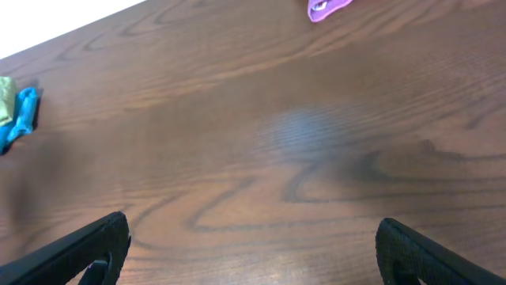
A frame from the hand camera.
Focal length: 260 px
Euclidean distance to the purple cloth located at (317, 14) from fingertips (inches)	17.0
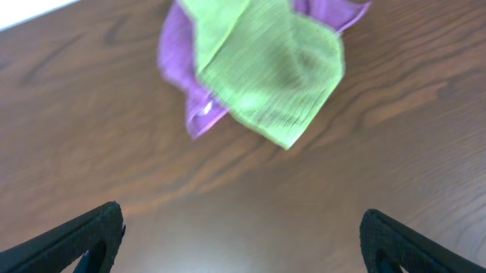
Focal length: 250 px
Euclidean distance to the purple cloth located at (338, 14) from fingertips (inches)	12.5
